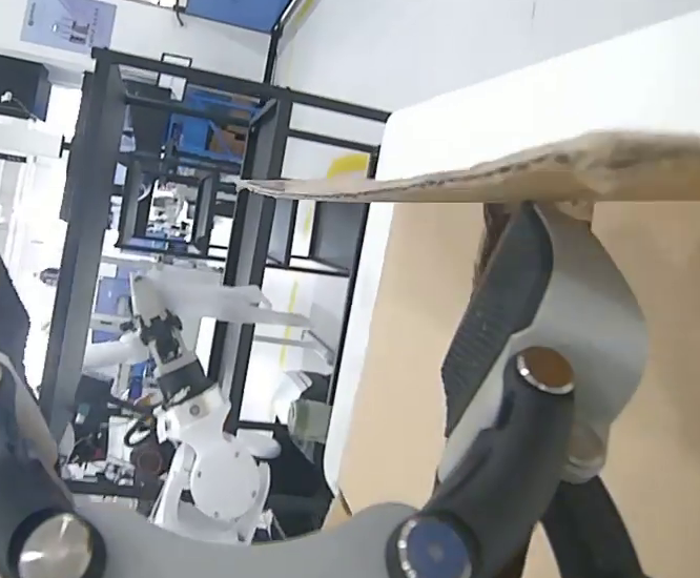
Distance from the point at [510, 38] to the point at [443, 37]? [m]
It's about 0.437m.
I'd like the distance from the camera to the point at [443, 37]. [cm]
It's roughly 190.7cm from the lens.
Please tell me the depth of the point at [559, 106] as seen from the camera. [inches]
Estimated at 18.5in.
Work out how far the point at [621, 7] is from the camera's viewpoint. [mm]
1169mm.
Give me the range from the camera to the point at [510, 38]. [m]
The camera is 1.537m from the point at [510, 38].
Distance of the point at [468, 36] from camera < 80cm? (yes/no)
no
